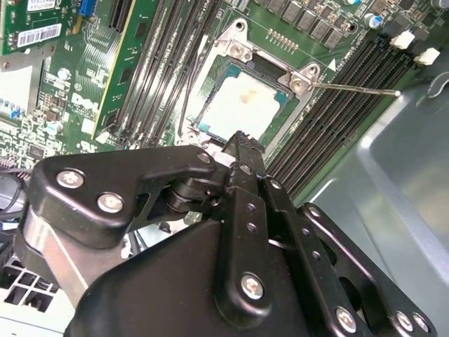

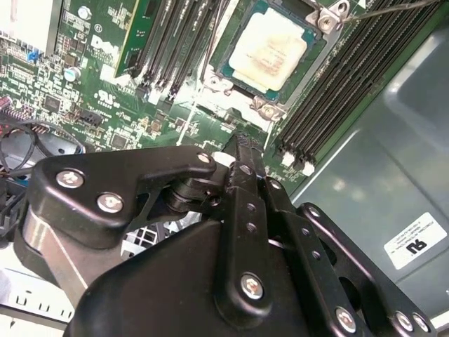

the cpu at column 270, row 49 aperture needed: 0.043 metres
